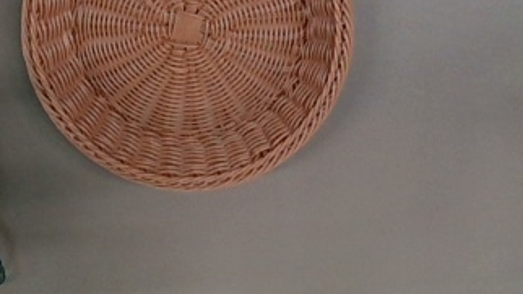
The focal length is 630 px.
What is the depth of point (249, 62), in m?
0.598
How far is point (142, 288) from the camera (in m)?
0.678
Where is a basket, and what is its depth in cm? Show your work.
Position in the image: (187, 21)
Edge pixels: (21, 25), (351, 25)
Apparent size = 351 - 21 = 330 px
True size: about 29.0 cm
Distance = focal length * true size / apparent size = 630 * 29.0 / 330 = 55.4 cm
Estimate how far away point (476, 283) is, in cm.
66.4
